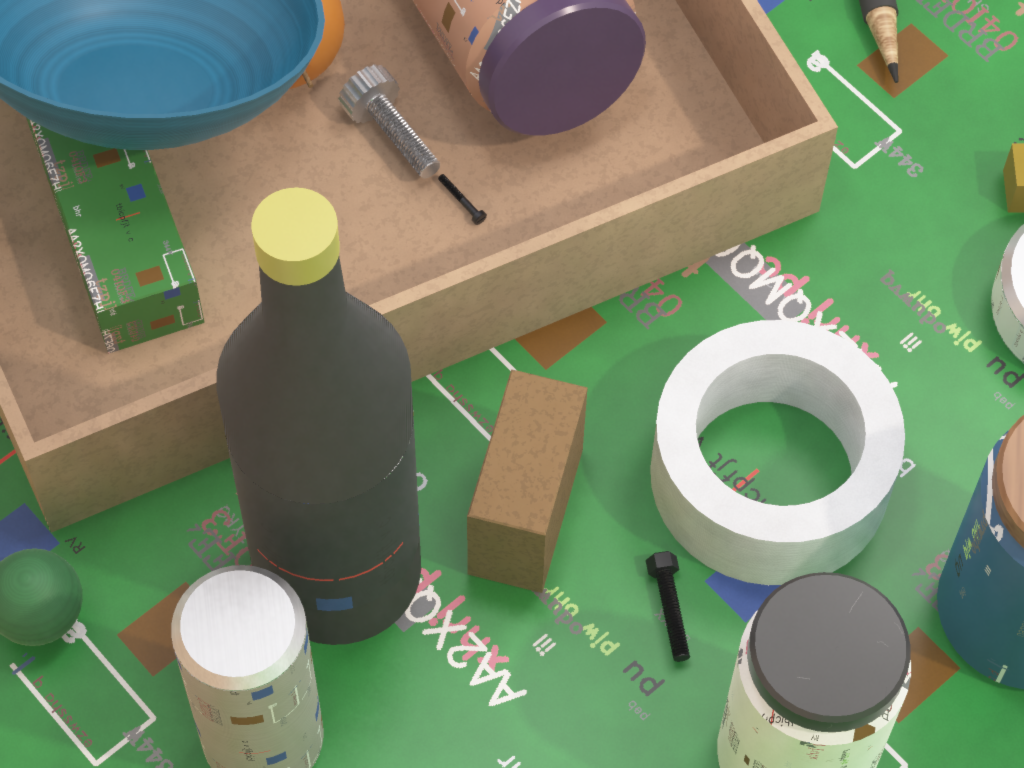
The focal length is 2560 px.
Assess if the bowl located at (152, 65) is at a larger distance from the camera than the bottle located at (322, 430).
yes
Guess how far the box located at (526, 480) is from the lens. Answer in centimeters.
111.2
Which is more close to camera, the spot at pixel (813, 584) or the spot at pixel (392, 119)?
spot at pixel (813, 584)
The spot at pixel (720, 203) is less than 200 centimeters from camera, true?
yes
